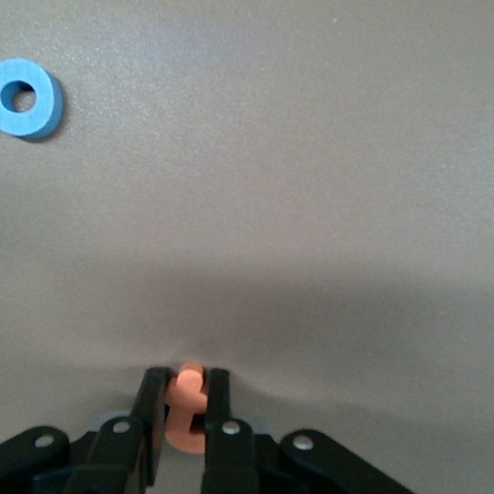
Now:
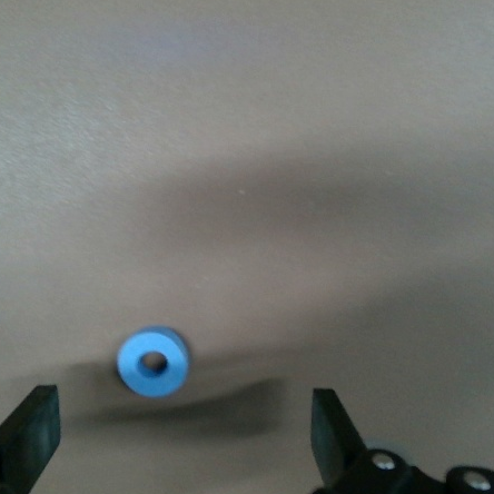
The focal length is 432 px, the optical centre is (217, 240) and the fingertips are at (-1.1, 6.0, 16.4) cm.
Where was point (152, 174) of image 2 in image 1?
out of view
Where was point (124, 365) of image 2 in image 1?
out of view
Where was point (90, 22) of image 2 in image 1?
out of view
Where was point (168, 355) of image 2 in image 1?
[38, 93]
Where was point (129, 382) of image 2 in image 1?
out of view
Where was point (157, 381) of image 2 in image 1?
[15, 116]
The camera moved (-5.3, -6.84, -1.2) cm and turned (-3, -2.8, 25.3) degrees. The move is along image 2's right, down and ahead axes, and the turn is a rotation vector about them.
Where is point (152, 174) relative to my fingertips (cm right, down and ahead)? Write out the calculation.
Same point in image 1: out of view, so can't triangulate
Estimated depth ≈ 15.3 cm
Right of the camera = (x − centre x) × depth ÷ focal length = (152 − 217) × 15.3 ÷ 432 = -2.3 cm
Down from the camera = (y − centre y) × depth ÷ focal length = (174 − 240) × 15.3 ÷ 432 = -2.3 cm
From the fingertips = (right, down, depth) − fingertips = (-2.3, -2.3, 15.3) − (-1.1, 6.0, 16.4) = (-1.2, -8.3, -1.1) cm
If I closed now, would that point be between the fingertips? no
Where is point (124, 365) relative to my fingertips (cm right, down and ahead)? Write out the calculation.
Same point in image 1: out of view, so can't triangulate
Estimated depth ≈ 15.7 cm
Right of the camera = (x − centre x) × depth ÷ focal length = (124 − 217) × 15.7 ÷ 432 = -3.4 cm
Down from the camera = (y − centre y) × depth ÷ focal length = (365 − 240) × 15.7 ÷ 432 = 4.5 cm
From the fingertips = (right, down, depth) − fingertips = (-3.4, 4.5, 15.7) − (-1.1, 6.0, 16.4) = (-2.3, -1.5, -0.7) cm
If I closed now, would that point be between the fingertips? maybe
